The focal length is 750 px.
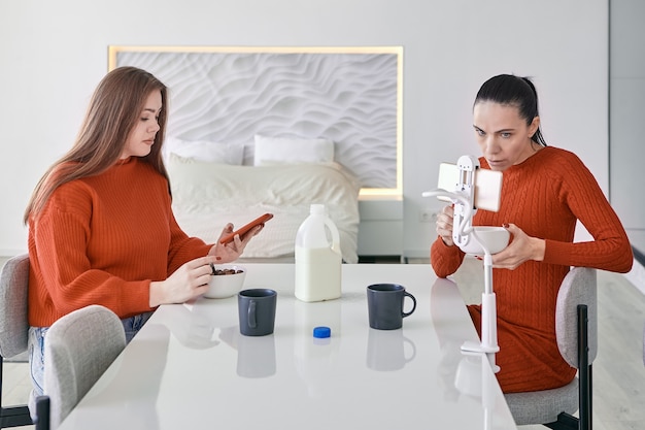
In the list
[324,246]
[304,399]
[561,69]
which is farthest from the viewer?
[561,69]

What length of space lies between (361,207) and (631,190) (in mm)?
1890

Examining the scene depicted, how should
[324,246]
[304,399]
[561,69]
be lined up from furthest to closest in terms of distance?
1. [561,69]
2. [324,246]
3. [304,399]

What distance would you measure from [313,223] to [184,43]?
4.35 meters

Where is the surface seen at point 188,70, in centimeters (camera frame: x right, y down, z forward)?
(-103, -110, 573)

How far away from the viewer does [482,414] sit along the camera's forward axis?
106cm

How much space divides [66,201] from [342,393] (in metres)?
0.93

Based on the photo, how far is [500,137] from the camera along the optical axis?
1874mm

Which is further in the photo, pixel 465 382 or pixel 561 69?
pixel 561 69

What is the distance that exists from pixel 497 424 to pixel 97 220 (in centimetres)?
114

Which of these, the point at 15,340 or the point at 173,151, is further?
the point at 173,151

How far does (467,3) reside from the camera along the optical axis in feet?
18.3

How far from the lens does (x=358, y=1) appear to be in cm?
561

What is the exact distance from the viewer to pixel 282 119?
18.9ft

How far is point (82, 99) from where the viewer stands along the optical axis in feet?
18.7

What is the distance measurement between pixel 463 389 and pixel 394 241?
424 centimetres

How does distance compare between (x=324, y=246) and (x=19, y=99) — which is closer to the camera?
(x=324, y=246)

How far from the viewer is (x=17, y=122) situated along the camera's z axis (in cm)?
570

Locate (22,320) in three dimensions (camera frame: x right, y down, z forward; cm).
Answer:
(-69, 24, 173)

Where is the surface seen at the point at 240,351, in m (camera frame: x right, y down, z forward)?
(-0.15, 0.24, 1.34)

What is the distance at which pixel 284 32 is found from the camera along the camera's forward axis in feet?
18.6

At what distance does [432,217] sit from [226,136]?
169cm

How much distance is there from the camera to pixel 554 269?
1.84 metres
